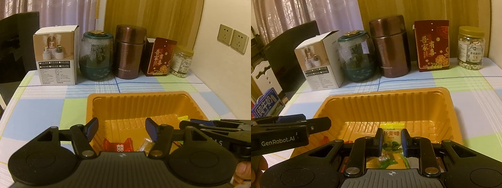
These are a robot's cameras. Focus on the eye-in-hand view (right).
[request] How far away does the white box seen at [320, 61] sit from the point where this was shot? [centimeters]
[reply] approx. 37.9 cm
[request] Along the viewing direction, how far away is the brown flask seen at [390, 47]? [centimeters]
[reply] approx. 38.2 cm
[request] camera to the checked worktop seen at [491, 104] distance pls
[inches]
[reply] approx. 10.6 in
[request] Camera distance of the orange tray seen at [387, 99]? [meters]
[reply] approx. 0.267 m
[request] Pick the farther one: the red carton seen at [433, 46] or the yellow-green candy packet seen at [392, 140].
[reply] the red carton
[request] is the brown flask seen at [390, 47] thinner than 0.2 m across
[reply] yes
